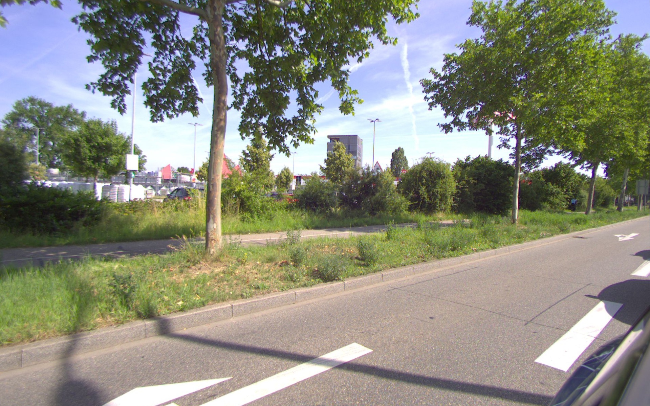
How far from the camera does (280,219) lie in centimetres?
1552

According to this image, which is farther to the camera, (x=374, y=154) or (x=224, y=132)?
(x=374, y=154)

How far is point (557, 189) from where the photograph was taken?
43.5m

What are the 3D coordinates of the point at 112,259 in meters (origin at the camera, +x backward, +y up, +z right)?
(-7.50, -1.30, -4.63)

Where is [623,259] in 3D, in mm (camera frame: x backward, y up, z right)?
(-8764, -1516, 7891)

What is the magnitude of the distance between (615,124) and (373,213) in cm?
1643

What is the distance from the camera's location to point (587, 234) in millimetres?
15147

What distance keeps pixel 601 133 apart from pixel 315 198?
19.2 metres

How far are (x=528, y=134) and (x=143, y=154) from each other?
50799 mm

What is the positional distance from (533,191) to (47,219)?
39.7 m

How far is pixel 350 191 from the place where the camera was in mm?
20149

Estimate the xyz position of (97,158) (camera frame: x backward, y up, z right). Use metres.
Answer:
(-28.92, 3.40, -19.20)

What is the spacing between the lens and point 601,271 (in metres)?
7.14

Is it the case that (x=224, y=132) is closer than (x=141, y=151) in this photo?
Yes

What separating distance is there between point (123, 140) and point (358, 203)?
79.1 ft

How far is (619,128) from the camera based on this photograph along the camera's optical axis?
833 inches

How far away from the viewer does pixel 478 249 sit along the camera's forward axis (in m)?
8.99

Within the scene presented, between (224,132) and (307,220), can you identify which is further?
(307,220)

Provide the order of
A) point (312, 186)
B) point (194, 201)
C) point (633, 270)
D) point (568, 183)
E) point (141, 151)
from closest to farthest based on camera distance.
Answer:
point (633, 270)
point (194, 201)
point (312, 186)
point (568, 183)
point (141, 151)

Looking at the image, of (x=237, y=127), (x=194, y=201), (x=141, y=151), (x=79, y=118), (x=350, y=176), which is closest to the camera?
(x=237, y=127)

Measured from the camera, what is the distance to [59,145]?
1092 inches

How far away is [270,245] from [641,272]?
26.9 ft

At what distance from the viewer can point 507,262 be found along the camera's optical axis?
323 inches
